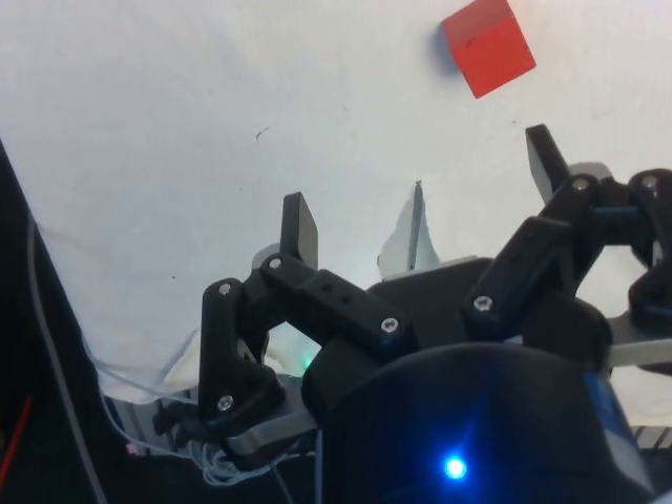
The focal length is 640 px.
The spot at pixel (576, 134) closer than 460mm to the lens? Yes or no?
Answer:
No
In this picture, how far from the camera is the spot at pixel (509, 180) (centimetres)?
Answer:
About 61.6cm
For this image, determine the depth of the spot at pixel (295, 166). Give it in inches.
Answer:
About 23.7in
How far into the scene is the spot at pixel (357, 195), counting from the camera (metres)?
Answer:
About 0.627m
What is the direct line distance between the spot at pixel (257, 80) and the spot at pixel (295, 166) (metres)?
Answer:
About 0.092m
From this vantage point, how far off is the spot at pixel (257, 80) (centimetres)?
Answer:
About 54.0cm
